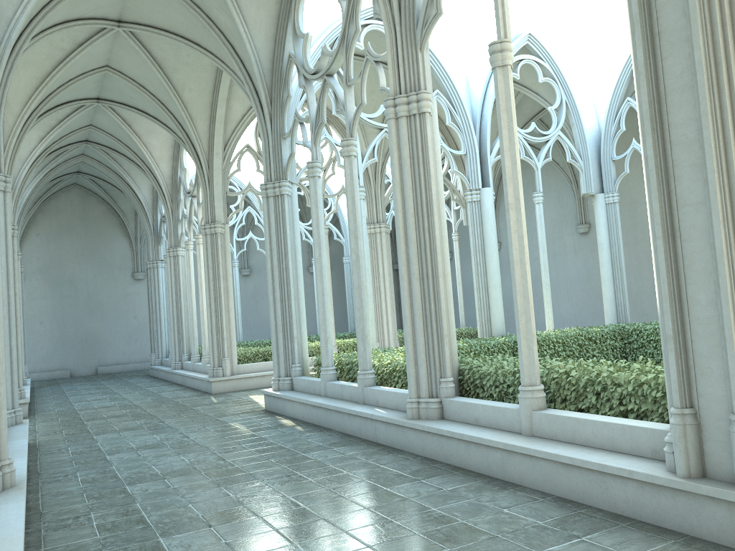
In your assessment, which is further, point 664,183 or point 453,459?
point 453,459

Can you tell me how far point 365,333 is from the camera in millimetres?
8800

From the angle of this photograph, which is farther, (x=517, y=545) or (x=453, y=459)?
(x=453, y=459)

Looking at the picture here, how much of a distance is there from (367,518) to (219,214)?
11.7 meters

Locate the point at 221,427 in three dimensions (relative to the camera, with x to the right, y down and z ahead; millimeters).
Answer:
(-2272, 2362, 9902)

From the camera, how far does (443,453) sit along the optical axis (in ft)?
21.5

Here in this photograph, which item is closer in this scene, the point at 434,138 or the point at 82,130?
the point at 434,138

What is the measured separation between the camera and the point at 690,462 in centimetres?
412

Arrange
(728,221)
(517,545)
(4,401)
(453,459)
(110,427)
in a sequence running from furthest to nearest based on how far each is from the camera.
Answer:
(110,427) > (453,459) > (4,401) > (517,545) > (728,221)

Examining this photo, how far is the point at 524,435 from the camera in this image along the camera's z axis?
5838mm

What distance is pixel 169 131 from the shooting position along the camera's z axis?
53.0ft

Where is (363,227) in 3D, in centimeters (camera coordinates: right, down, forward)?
(-8, -92, 1229)

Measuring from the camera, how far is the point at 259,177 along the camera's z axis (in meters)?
27.2

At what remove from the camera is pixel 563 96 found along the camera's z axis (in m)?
15.0

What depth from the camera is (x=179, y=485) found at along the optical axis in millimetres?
6414

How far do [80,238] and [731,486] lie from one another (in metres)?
26.2

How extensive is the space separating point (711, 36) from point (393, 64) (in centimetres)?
412

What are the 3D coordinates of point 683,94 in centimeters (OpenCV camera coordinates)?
(206, -118, 415)

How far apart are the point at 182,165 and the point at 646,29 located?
16.2 metres

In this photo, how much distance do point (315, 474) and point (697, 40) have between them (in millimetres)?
4985

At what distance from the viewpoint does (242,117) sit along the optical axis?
15.5m

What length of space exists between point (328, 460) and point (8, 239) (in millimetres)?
6102

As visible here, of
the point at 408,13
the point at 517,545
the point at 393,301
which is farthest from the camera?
the point at 393,301
